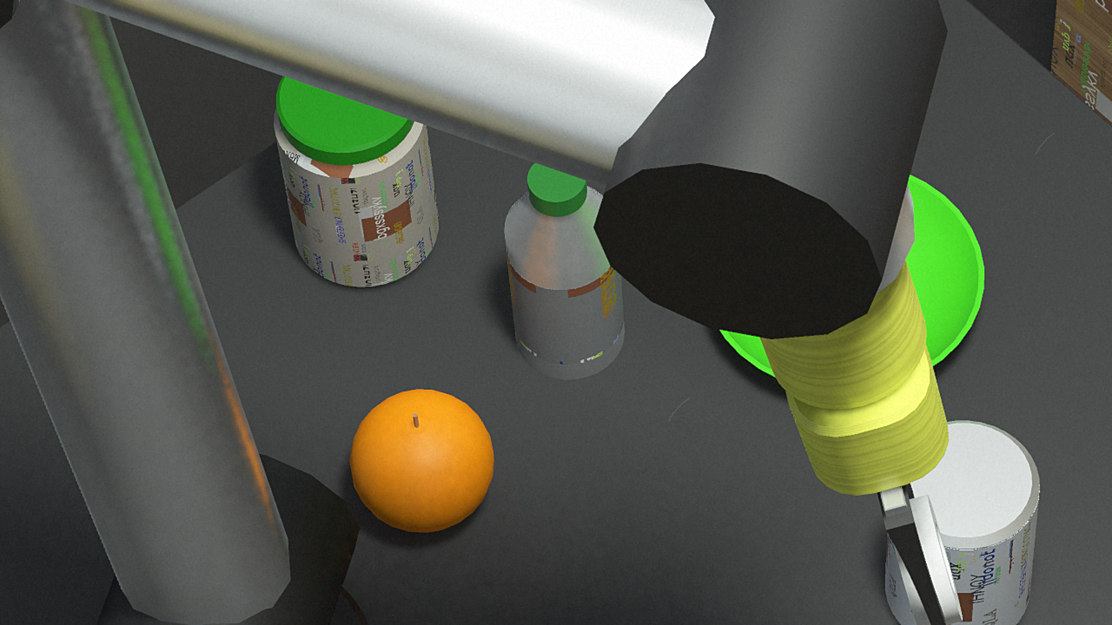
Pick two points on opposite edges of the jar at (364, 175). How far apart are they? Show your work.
Real size ≈ 7.8 cm
Opposite edges: (285, 186), (431, 167)
Size in the image = √((431 - 285)² + (186 - 167)²) = 147 px
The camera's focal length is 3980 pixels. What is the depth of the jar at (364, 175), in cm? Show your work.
Distance from the camera = focal length × real size / size in the image = 3980 × 7.8 / 147 = 211.2 cm
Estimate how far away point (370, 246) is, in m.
2.135
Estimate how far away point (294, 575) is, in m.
1.920
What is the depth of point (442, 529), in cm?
206.0
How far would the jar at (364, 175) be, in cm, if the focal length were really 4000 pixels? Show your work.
Distance from the camera = focal length × real size / size in the image = 4000 × 7.8 / 147 = 212.2 cm
